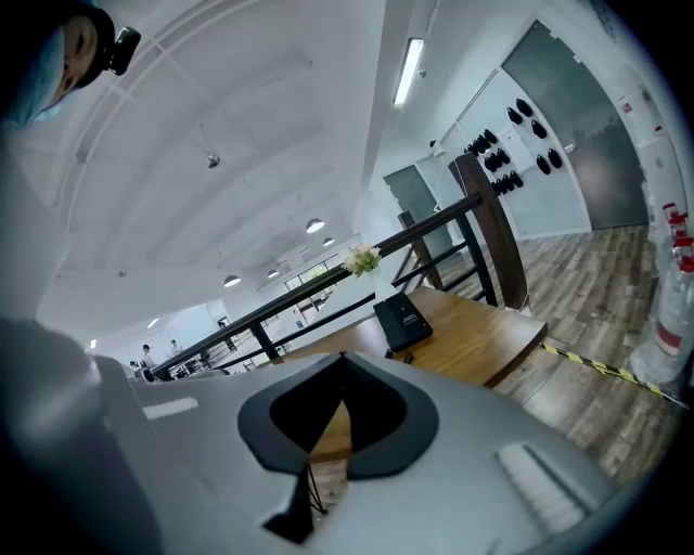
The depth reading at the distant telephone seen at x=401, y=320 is 519 mm.
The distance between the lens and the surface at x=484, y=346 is 297 mm.
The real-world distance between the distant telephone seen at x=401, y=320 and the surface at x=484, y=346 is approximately 261 mm.
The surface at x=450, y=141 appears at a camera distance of 2639 mm.
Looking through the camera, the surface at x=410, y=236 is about 931 mm away.
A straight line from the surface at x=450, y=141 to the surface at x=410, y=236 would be 3700 mm long.
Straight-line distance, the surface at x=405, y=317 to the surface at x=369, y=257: 293 mm.
